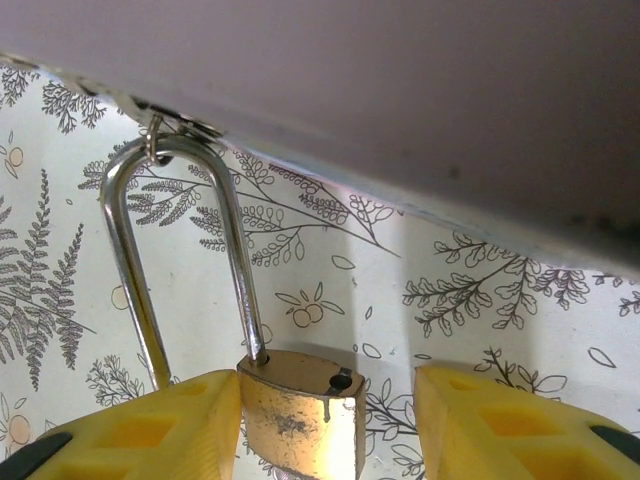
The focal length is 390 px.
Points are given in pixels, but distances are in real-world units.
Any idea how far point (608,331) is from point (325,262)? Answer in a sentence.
Taking depth into account, point (608,331) and point (325,262) are 66 millimetres apart.
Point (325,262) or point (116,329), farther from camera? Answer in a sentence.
For point (325,262) versus point (116,329), the deeper object is point (116,329).
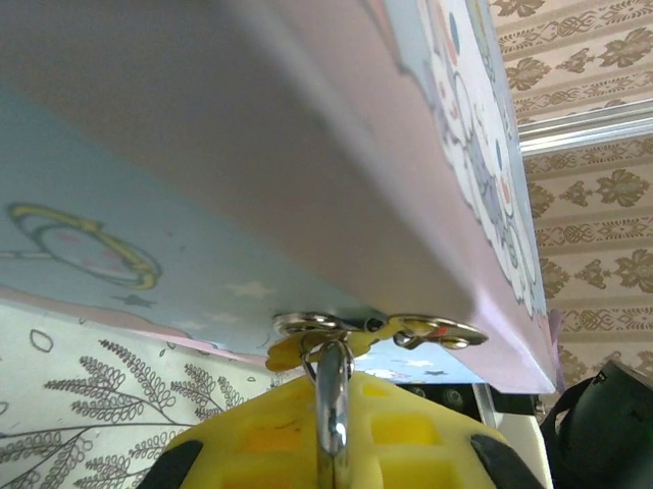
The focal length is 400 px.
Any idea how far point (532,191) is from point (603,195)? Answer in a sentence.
Taking depth into account, point (532,191) and point (603,195) are 107 millimetres apart.
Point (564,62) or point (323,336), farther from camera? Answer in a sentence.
For point (564,62) versus point (323,336), the deeper object is point (564,62).
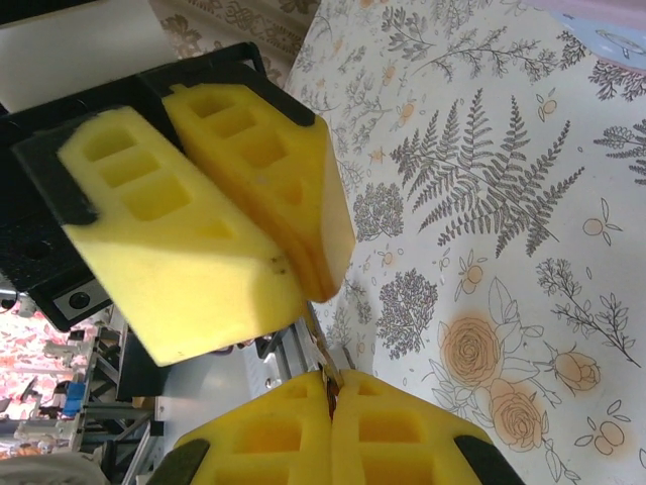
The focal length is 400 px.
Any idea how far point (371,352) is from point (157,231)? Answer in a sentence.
Taking depth into account, point (371,352) and point (157,231) are 252 millimetres apart.
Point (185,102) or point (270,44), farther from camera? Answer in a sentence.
For point (185,102) versus point (270,44), the deeper object is point (270,44).
